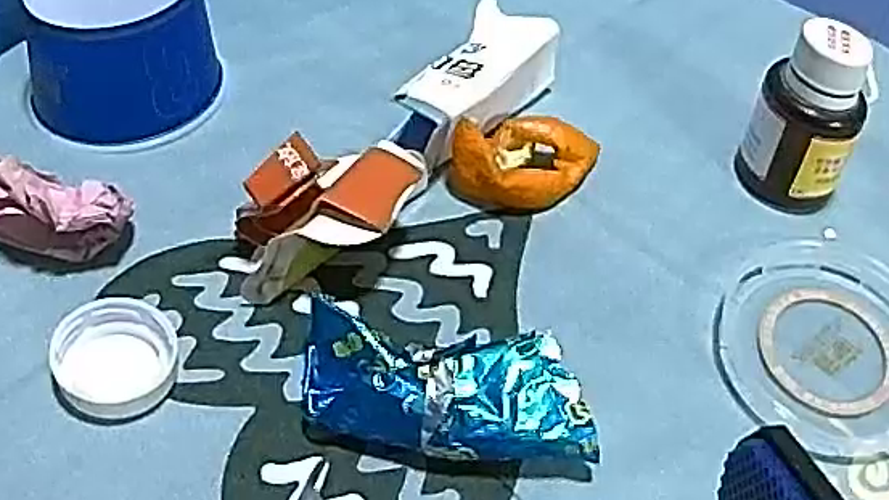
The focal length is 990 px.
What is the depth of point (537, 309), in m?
0.326
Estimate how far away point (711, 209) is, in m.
0.361
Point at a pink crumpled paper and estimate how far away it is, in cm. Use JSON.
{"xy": [37, 209], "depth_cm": 31.9}
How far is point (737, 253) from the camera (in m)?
0.345
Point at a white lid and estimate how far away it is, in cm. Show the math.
Pixel: (118, 359)
Opposite edges: (47, 360), (177, 360)
Size in pixels = 177 - 47 = 130 px
Real size: about 4.2 cm
Depth = focal length * real size / size in pixels = 990 * 4.2 / 130 = 32.0 cm
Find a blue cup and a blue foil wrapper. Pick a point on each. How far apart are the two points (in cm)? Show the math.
Blue cup: pixel (122, 40), depth: about 35.6 cm
Blue foil wrapper: pixel (447, 402), depth: about 27.2 cm
Difference in the image plane: about 15.5 cm
Depth difference = 35.6 - 27.2 = 8.4 cm
Straight-line distance = sqrt(difference in the image plane^2 + depth difference^2) = sqrt(15.5^2 + 8.4^2) = 17.6 cm
